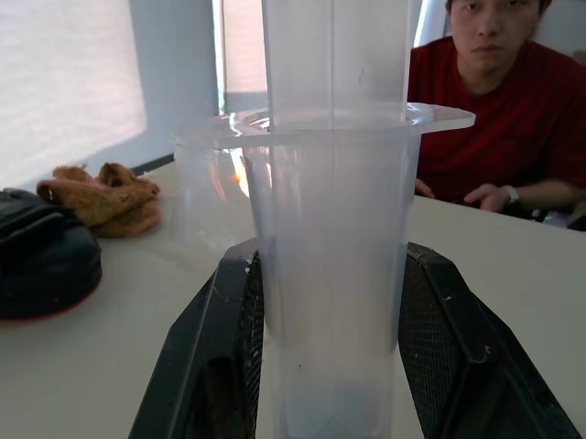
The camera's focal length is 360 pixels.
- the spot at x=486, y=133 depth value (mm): 896
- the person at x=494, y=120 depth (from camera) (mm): 882
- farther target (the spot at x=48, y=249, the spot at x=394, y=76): spot at x=48, y=249
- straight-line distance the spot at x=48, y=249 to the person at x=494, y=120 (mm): 951
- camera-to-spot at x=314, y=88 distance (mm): 70
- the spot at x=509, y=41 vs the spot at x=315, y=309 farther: spot at x=509, y=41
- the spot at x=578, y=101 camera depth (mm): 813
